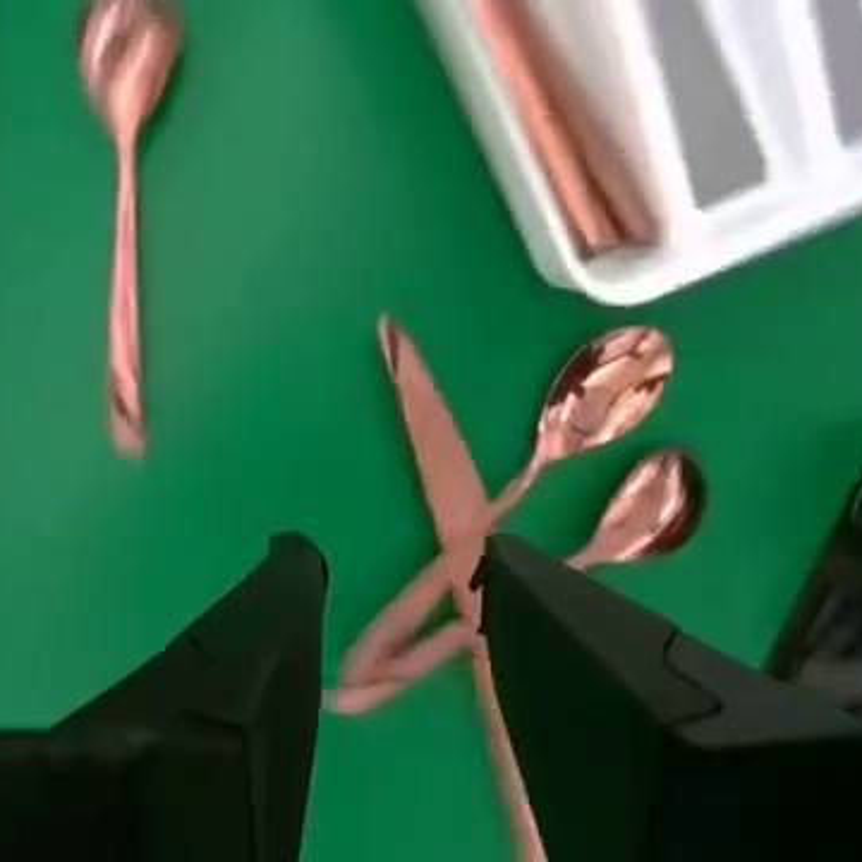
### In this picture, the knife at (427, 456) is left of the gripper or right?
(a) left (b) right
b

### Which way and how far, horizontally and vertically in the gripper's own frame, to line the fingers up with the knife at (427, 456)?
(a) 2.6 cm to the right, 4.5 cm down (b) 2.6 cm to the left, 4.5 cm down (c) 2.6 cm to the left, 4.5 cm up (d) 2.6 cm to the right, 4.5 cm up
a

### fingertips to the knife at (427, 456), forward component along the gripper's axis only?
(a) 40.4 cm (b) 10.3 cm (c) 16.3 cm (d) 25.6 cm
c

